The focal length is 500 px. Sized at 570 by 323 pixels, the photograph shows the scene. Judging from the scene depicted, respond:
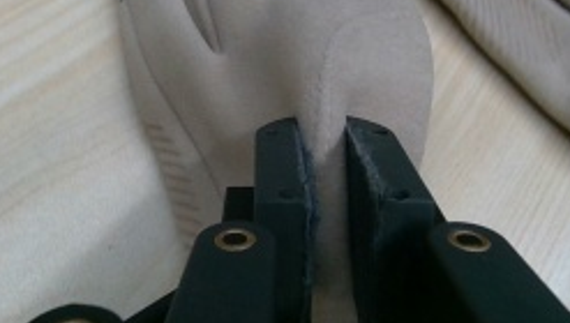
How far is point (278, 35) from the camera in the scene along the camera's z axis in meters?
0.114

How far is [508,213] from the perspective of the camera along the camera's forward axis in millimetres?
158

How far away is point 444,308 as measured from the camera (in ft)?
0.218

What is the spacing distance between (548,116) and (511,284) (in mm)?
137

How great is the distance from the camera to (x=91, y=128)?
5.47 inches

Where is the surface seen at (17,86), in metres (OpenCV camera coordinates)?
(-0.076, -0.021, 0.139)

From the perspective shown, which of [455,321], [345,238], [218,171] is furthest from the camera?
[218,171]

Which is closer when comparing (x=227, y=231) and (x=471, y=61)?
(x=227, y=231)

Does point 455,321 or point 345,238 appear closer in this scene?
point 455,321

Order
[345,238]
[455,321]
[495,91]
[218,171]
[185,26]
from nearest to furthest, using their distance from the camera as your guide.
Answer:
1. [455,321]
2. [345,238]
3. [218,171]
4. [185,26]
5. [495,91]

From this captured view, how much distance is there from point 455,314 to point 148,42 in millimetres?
110

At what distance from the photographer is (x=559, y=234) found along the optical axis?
15.9cm

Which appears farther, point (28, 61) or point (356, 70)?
point (28, 61)

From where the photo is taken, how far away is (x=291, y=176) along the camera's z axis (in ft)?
0.274

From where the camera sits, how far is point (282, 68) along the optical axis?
0.110 metres

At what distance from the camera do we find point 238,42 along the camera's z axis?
0.408 feet

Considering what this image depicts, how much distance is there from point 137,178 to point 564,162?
14.0 centimetres

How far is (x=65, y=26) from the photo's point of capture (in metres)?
0.152

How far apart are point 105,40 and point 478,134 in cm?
12.5

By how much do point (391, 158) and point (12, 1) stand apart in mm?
131

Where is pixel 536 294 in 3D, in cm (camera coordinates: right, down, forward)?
(3.0, 1.6, 6.1)

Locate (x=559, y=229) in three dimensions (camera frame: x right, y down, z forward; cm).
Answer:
(8.6, 2.1, 15.9)
